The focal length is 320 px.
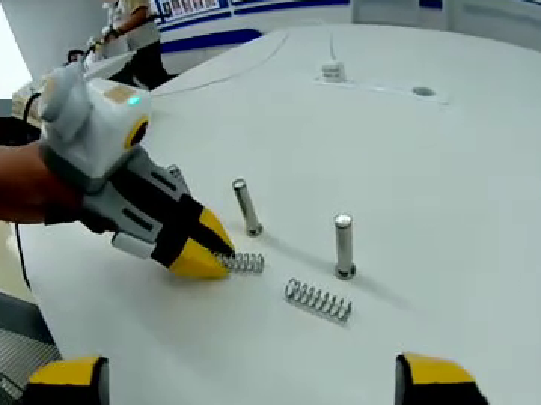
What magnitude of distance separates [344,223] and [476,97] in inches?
16.50

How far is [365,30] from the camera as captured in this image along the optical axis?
900 millimetres

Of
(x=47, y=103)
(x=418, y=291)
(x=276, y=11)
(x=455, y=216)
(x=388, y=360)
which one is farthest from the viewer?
(x=276, y=11)

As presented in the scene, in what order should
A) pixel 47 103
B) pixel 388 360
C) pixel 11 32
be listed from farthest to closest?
pixel 11 32 → pixel 388 360 → pixel 47 103

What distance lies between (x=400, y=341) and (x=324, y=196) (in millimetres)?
167

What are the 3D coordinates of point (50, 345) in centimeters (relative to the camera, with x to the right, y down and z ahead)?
(-25.0, 16.3, 27.1)

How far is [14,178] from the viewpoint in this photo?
183 mm

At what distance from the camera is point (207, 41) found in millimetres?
3098

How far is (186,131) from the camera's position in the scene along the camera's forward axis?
522mm

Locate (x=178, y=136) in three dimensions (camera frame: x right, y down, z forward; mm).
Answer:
(-155, -114, 517)

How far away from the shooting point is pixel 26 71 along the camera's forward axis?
303.0 cm

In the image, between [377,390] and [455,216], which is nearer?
[377,390]

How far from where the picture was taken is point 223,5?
103.34 inches

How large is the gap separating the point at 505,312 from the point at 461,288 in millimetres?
42

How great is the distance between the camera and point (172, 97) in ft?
2.336

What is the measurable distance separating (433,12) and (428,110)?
1848 millimetres

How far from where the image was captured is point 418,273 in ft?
0.744

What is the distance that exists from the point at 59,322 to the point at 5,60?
14.801ft

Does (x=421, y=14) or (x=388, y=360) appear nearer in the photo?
(x=388, y=360)

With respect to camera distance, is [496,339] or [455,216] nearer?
[496,339]

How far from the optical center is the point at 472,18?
28.89 inches

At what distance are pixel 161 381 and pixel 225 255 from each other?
0.121m

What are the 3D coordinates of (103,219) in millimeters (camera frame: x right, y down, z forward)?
(-119, 11, 203)
